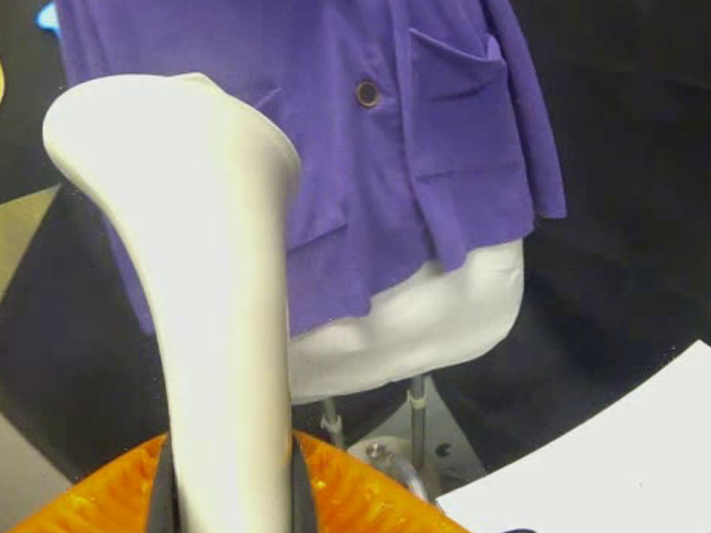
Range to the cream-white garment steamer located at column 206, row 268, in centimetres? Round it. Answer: about 12 centimeters
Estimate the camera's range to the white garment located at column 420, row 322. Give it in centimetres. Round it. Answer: about 43 centimeters
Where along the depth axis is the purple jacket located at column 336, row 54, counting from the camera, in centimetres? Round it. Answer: about 32 centimeters
